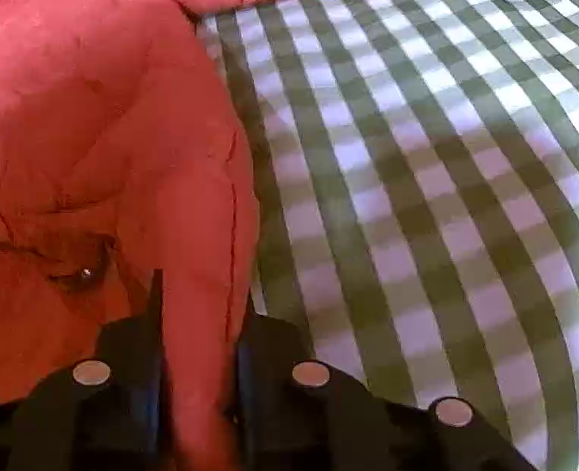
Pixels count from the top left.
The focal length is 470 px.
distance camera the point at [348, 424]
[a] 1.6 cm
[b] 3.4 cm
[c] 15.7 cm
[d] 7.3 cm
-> d
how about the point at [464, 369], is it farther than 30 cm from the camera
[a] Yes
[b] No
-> b
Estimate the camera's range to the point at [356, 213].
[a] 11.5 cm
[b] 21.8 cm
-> b
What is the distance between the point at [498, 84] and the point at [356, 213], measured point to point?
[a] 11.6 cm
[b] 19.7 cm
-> a
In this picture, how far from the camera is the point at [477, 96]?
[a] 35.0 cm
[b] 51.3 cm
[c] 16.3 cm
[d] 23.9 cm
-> d
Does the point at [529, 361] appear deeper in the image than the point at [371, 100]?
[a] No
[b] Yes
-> a
